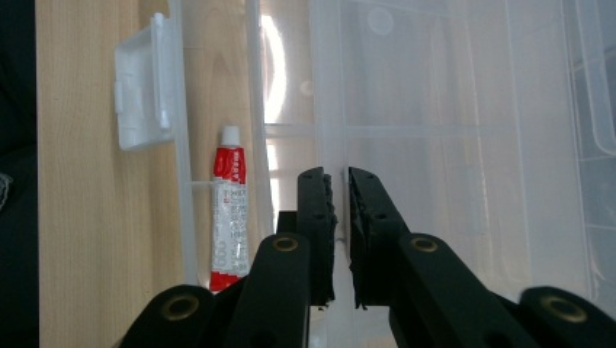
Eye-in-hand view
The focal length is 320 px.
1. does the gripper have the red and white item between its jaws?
No, that item is lying to the left of the jaws, not between them.
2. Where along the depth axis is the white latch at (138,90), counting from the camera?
19.6 centimetres.
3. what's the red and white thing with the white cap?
It's a small squeeze tube with printing on it.
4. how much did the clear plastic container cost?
Can't tell its price from the photo.
